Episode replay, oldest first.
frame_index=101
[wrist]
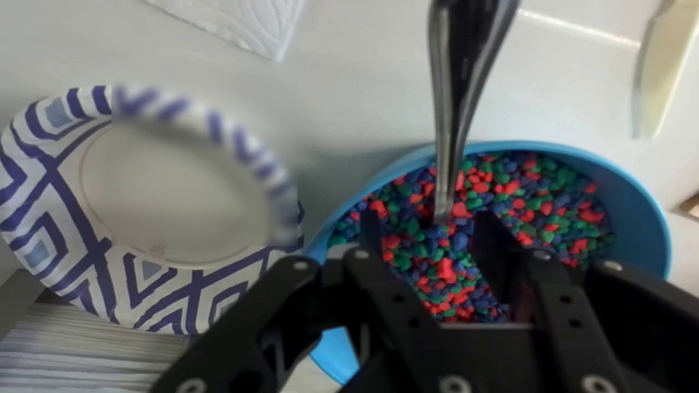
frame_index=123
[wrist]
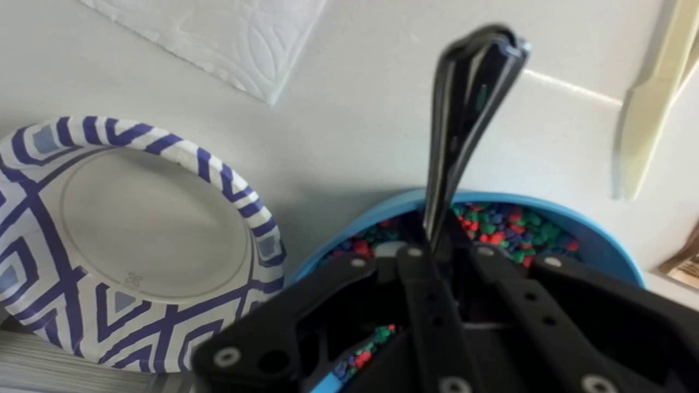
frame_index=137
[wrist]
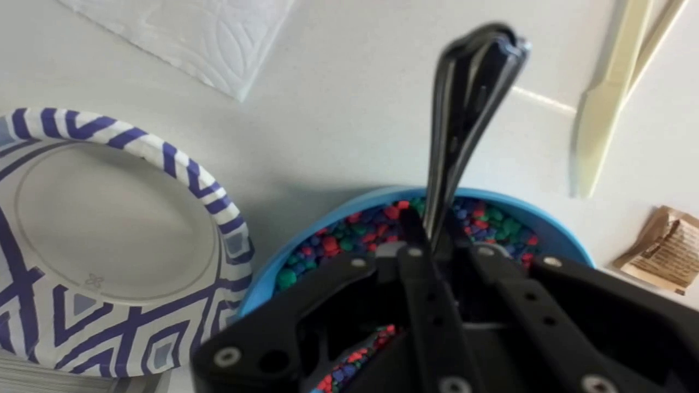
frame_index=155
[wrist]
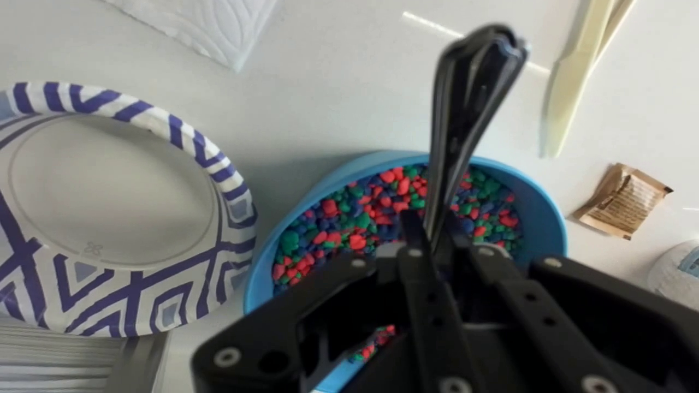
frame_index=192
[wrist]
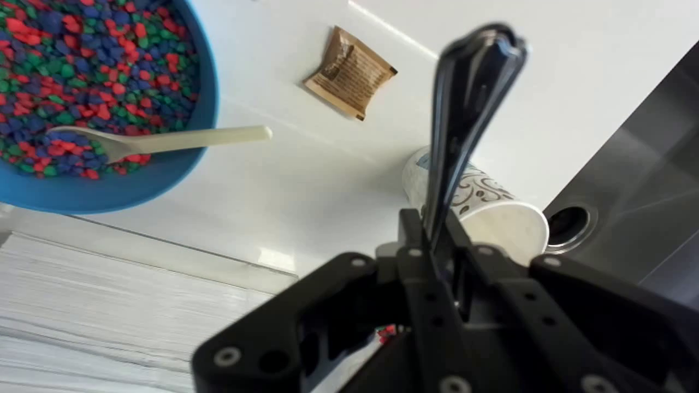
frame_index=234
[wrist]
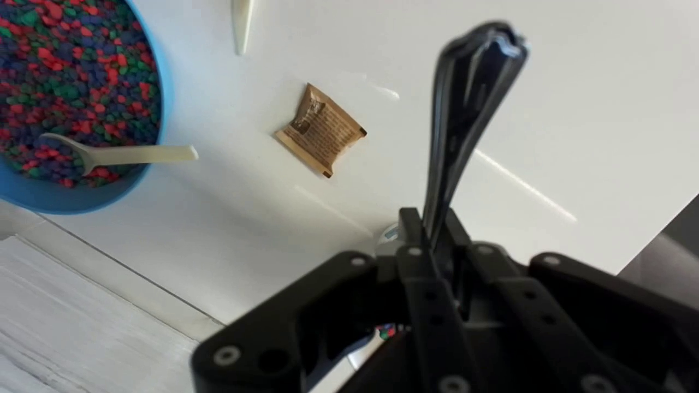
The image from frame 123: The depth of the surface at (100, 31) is 18.0 centimeters.
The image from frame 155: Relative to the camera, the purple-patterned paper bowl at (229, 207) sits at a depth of 20.4 centimeters.
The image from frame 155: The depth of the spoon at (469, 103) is 12.6 centimeters.
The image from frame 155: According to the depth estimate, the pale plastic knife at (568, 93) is 23.2 centimeters from the camera.
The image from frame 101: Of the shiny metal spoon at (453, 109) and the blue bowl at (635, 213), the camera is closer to the shiny metal spoon.
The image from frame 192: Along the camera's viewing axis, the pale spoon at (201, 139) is 23.9 centimeters out.
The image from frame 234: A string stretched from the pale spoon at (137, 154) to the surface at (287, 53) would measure 12.6 centimeters.
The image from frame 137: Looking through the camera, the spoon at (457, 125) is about 12.8 centimeters away.
